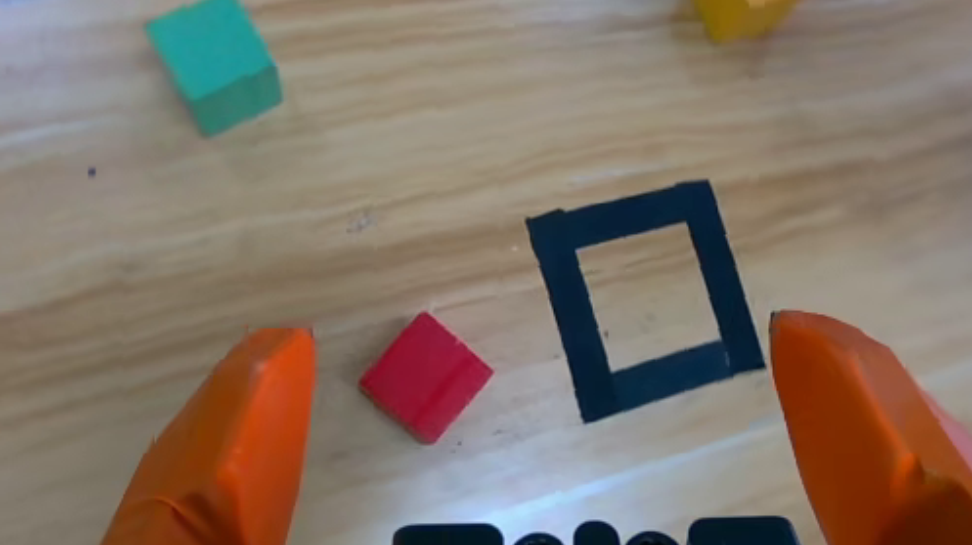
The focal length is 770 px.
What width must the gripper clear to close on the green cube seen at (214, 53)?
Answer: 41 mm
What distance separates the red cube seen at (427, 376) from the camera?
Answer: 316 mm
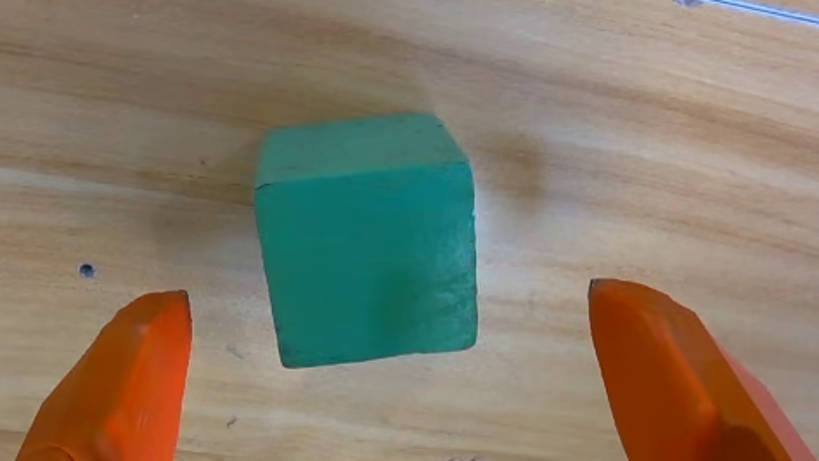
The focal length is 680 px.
What distance separates the green cube seen at (364, 201) from the camera?
Answer: 124 mm
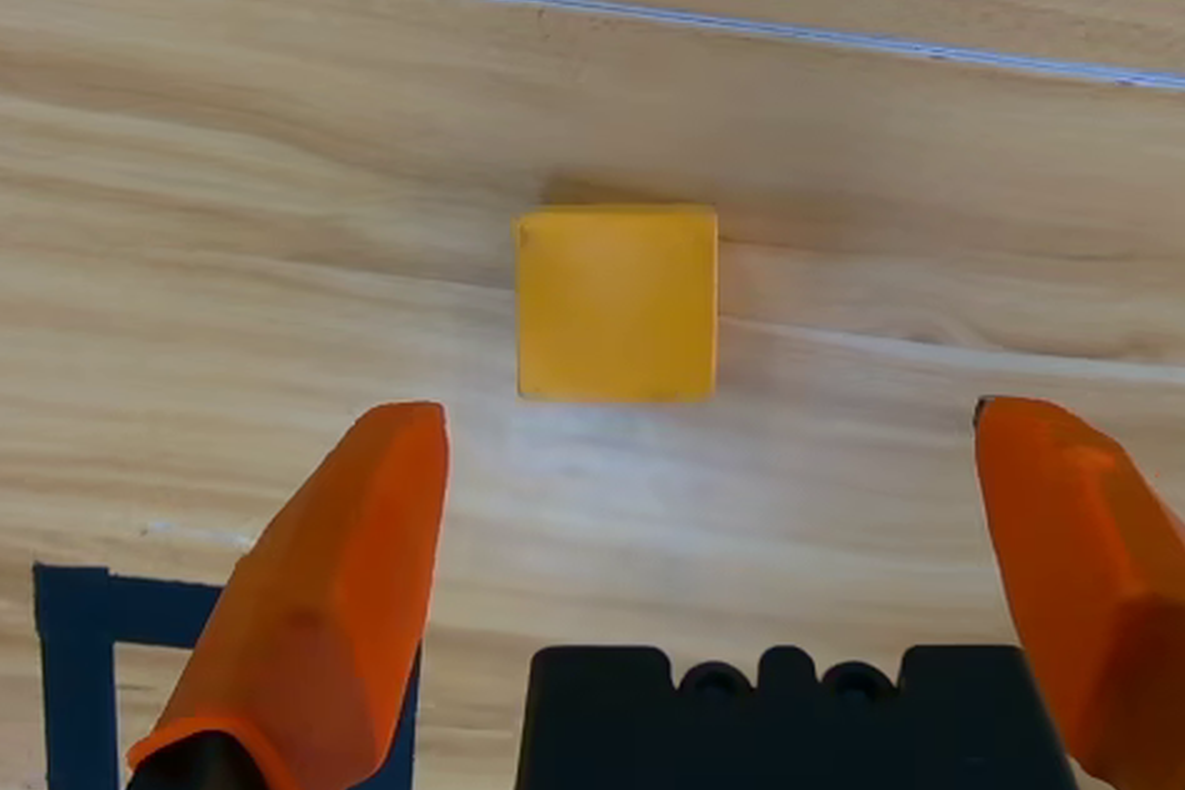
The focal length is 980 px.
What distance separates the yellow cube seen at (616, 283) from the camera?
Answer: 195 mm
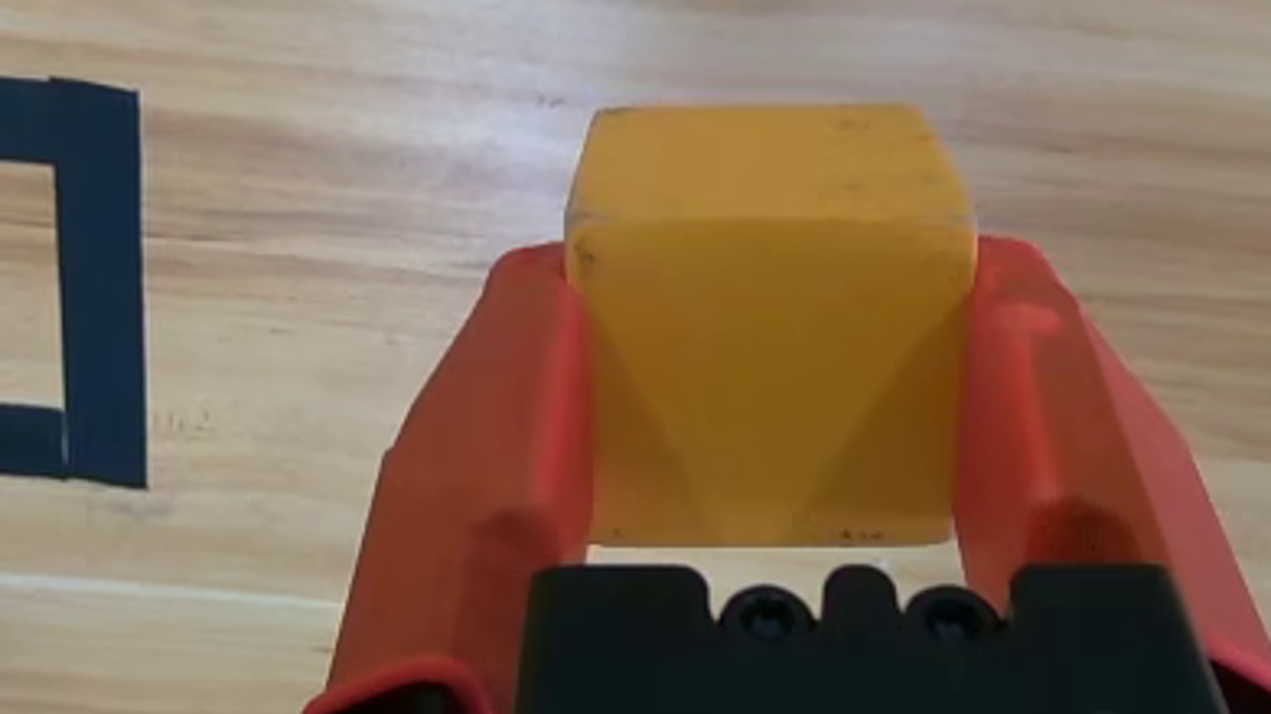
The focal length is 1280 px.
What distance separates the yellow cube seen at (767, 255) from the camera?
Answer: 128 mm
